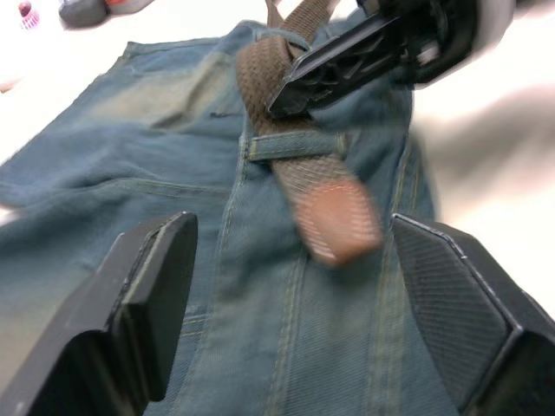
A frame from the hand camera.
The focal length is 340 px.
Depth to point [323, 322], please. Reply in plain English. From the viewpoint of this photo, point [323, 322] is 14.0 centimeters away.
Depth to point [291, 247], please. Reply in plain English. From the viewpoint of this photo, point [291, 247] is 16.8 centimeters away.
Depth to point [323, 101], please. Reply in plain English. From the viewpoint of this photo, point [323, 101] is 19.5 centimeters away.
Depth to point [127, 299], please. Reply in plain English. From the viewpoint of this photo, point [127, 299] is 6.0 centimeters away.
